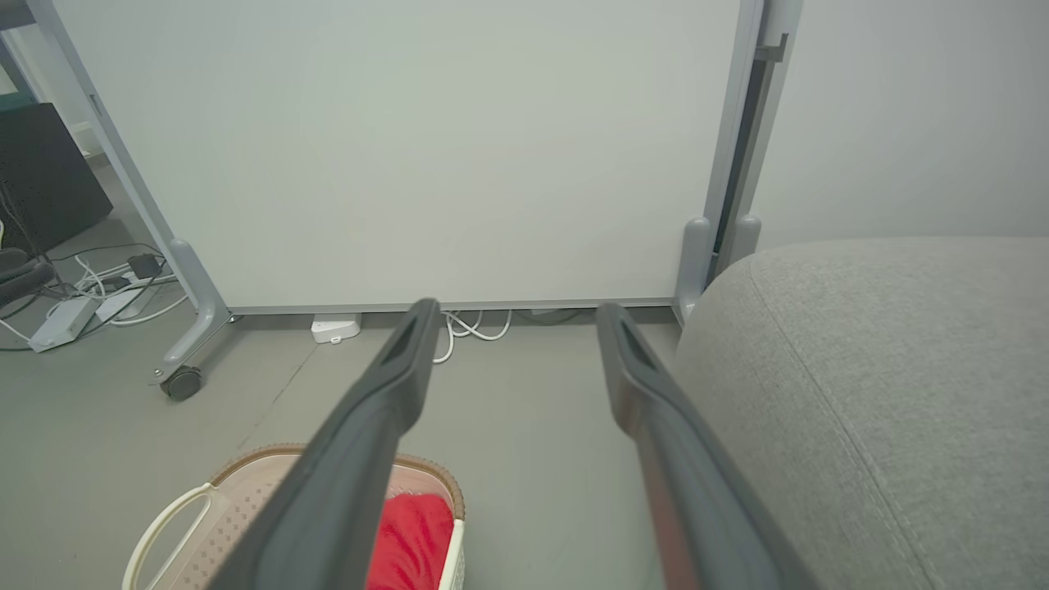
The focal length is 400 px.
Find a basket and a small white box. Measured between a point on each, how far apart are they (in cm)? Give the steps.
Basket: pixel (238, 490), depth ≈ 43.9 cm
Small white box: pixel (337, 326), depth ≈ 83.3 cm
Difference in the image plane ≈ 16.6 cm
Depth difference = 83.3 − 43.9 = 39.4 cm
Distance = √(difference in the image plane² + depth difference²) = √(16.6² + 39.4²) = 42.8 cm
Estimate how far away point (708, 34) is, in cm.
50.4
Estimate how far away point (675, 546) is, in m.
0.060
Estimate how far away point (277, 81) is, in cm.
57.1
